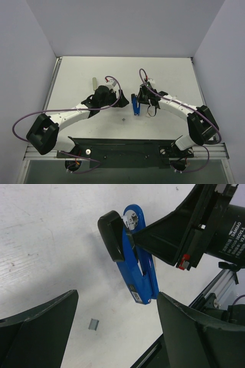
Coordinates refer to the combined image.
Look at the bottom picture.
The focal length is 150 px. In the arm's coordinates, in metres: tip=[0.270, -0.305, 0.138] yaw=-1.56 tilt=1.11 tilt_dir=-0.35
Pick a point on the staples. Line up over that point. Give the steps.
Staples: at (93, 324)
Going straight down, the gripper lands at: (76, 294)
Error right in the picture: about 0.033 m
Error up in the picture: about -0.052 m
Picture right, in the arm's axes = (cos(yaw), sin(yaw)) = (cos(-1.56), sin(-1.56)) = (0.011, -1.000)
Picture up, in the arm's axes = (-sin(yaw), cos(yaw)) = (1.000, 0.011)
Move = error right * picture right + error up * picture up = 0.033 * (0.011, -1.000) + (-0.052) * (1.000, 0.011) = (-0.052, -0.034) m
Target = tip + move = (0.270, -0.305) + (-0.052, -0.034) = (0.218, -0.339) m
Distance to move = sqrt((-0.052)^2 + (-0.034)^2) = 0.062 m
Lined up already (within 0.02 m)? 0.062 >= 0.02, so no
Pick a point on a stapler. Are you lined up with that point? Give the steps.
Stapler: at (136, 273)
Going straight down, the gripper lands at: (76, 294)
Error right in the picture: about 0.061 m
Error up in the picture: about 0.030 m
Picture right, in the arm's axes = (cos(yaw), sin(yaw)) = (cos(-1.56), sin(-1.56)) = (0.011, -1.000)
Picture up, in the arm's axes = (-sin(yaw), cos(yaw)) = (1.000, 0.011)
Move = error right * picture right + error up * picture up = 0.061 * (0.011, -1.000) + 0.030 * (1.000, 0.011) = (0.031, -0.061) m
Target = tip + move = (0.270, -0.305) + (0.031, -0.061) = (0.301, -0.366) m
Distance to move = sqrt(0.031^2 + (-0.061)^2) = 0.068 m
Lined up (within 0.02 m)? 0.068 >= 0.02, so no
